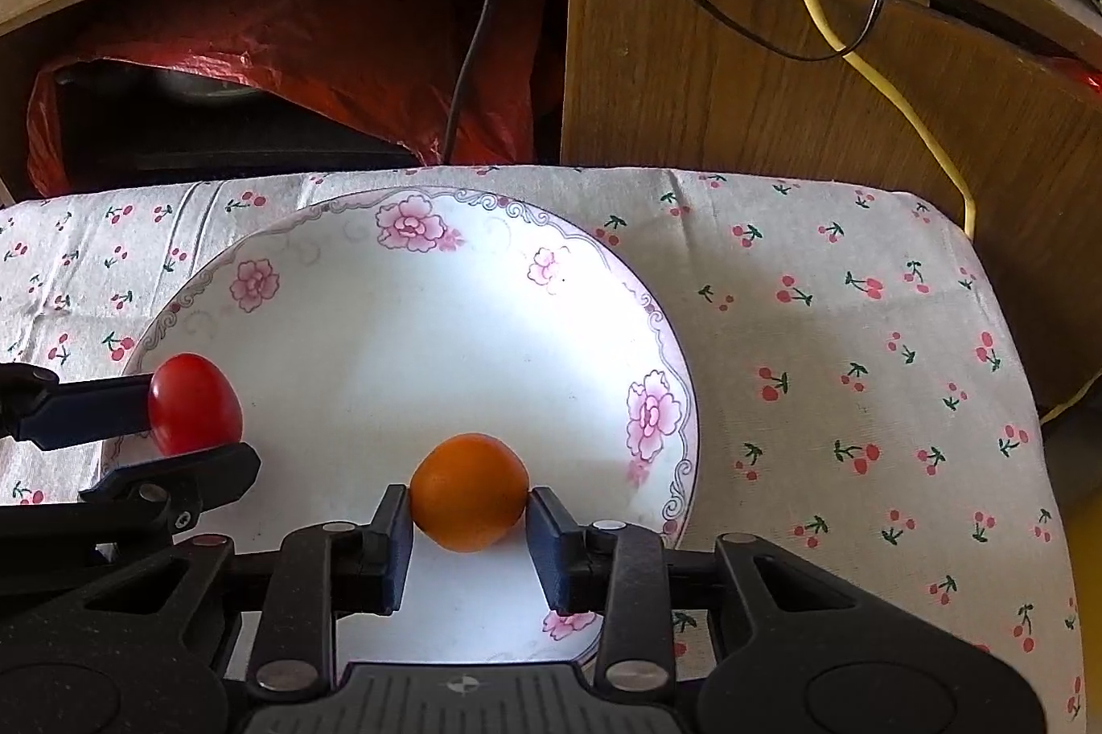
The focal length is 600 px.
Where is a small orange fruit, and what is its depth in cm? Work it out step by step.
Pixel: (470, 491)
Endpoints: (431, 538), (509, 446)
Apparent size = √((509 − 431)² + (538 − 446)²) = 121 px
Actual size ≈ 3.0 cm
Depth = focal length × actual size / apparent size = 600 × 3.0 / 121 = 14.9 cm
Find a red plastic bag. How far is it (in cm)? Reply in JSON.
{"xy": [319, 55], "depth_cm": 29.5}
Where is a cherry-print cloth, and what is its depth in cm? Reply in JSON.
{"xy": [824, 313], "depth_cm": 20.4}
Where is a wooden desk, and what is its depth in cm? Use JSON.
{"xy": [744, 55], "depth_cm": 20.6}
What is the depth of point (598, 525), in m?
0.107
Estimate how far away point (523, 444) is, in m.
0.185
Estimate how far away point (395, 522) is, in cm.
11.6
